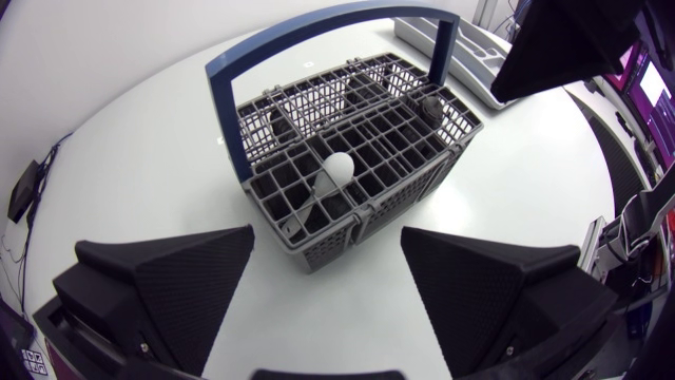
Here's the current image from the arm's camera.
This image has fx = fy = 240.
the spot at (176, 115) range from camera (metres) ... 0.383
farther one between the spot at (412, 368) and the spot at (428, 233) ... spot at (412, 368)
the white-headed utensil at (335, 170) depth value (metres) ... 0.165
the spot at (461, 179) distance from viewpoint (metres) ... 0.302
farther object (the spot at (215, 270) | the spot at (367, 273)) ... spot at (367, 273)
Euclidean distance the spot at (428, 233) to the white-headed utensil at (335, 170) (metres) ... 0.088
